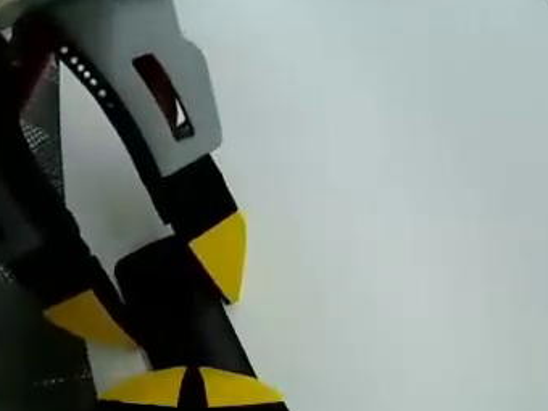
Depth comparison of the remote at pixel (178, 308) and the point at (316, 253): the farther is the point at (316, 253).
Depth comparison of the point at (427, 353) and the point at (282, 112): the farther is the point at (282, 112).
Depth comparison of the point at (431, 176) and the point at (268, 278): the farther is the point at (431, 176).
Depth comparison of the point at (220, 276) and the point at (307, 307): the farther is the point at (307, 307).
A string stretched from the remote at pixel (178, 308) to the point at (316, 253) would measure 6.7 cm.
